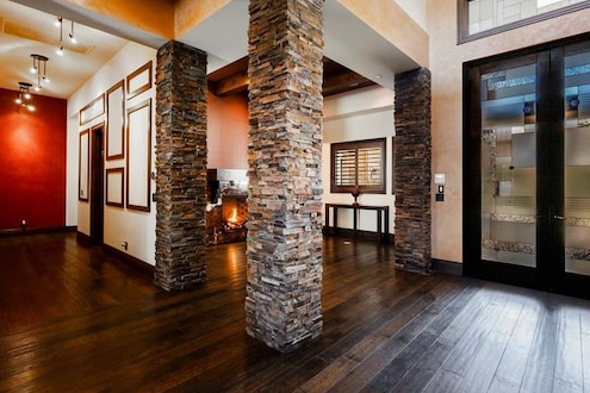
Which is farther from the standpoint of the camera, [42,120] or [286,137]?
[42,120]

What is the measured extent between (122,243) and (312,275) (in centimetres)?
392

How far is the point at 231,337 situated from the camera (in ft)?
8.74

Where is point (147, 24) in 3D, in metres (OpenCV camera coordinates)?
(-1.59, -1.87, 3.40)

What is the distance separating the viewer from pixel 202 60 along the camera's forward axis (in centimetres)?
390

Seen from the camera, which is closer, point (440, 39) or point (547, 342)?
point (547, 342)

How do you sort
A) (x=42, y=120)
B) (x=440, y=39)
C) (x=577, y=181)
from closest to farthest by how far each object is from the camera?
1. (x=577, y=181)
2. (x=440, y=39)
3. (x=42, y=120)

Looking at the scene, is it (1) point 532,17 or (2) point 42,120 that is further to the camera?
(2) point 42,120

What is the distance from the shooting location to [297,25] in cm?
239

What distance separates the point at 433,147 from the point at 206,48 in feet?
11.0

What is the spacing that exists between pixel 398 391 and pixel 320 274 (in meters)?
1.00

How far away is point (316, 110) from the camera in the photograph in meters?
2.59

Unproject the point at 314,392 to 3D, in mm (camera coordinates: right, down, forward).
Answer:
(123, 1197, 1973)

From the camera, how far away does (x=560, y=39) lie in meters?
3.41

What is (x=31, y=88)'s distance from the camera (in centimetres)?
732

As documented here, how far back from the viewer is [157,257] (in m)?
3.96

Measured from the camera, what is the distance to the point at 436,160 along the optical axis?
14.6ft

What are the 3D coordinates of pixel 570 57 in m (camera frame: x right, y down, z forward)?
(3.13, -1.58, 3.37)

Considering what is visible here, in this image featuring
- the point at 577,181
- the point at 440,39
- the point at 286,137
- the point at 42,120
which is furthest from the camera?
the point at 42,120

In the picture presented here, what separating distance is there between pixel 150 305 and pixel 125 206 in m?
2.28

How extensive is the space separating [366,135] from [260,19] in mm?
4935

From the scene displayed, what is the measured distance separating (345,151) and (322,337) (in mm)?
5455

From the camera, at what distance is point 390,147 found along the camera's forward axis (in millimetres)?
6683
